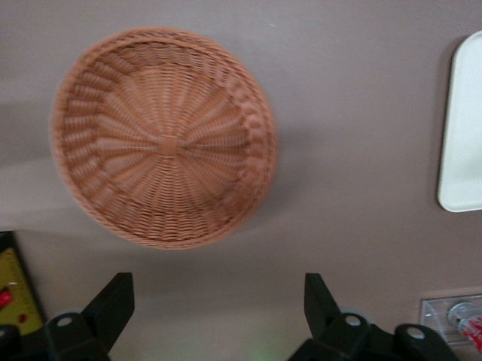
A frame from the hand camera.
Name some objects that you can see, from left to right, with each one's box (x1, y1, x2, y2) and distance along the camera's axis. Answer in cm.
1. yellow and black box: [0, 232, 44, 335], 47.2 cm
2. round wicker basket: [53, 27, 277, 249], 41.7 cm
3. white plastic tray: [438, 32, 482, 212], 45.5 cm

